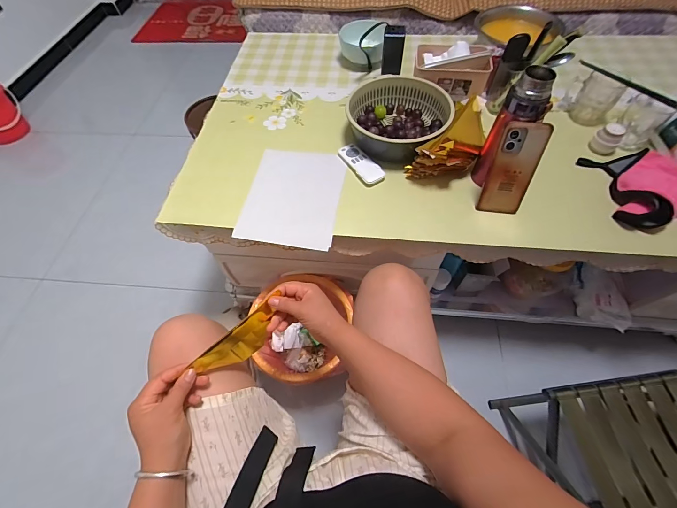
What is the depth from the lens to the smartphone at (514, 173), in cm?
54.7
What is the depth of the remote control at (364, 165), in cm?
67.4
